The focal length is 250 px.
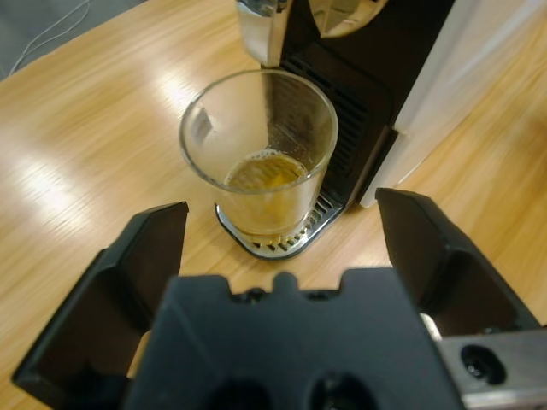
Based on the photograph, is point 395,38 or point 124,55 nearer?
point 395,38

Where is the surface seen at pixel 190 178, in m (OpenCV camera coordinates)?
(-0.081, -0.039, 0.232)

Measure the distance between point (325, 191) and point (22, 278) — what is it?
0.251 m

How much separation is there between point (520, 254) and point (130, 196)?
32.7 cm

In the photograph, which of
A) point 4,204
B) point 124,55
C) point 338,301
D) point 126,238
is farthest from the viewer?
point 124,55

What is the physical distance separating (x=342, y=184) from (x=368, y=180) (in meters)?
0.018

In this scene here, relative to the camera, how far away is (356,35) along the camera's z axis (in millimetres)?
93

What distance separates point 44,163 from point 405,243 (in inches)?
12.55

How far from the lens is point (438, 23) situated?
0.073 meters

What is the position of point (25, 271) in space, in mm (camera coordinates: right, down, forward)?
(-206, 40, 201)

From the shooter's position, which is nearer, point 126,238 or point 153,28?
point 126,238

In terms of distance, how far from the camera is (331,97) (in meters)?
0.124

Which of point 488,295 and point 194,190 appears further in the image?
point 194,190

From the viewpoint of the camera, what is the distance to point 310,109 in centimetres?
12.9

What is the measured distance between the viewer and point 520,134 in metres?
0.243

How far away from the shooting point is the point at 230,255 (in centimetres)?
20.2

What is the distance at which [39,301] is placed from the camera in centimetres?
19.1

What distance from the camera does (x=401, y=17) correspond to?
0.079 meters

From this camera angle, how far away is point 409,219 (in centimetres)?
9.4

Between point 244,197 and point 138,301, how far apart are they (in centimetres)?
5.6

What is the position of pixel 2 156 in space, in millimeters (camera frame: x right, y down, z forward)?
(-281, -66, 247)

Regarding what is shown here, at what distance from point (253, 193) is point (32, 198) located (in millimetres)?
246

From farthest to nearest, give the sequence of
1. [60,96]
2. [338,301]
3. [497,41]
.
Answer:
[60,96] > [497,41] > [338,301]
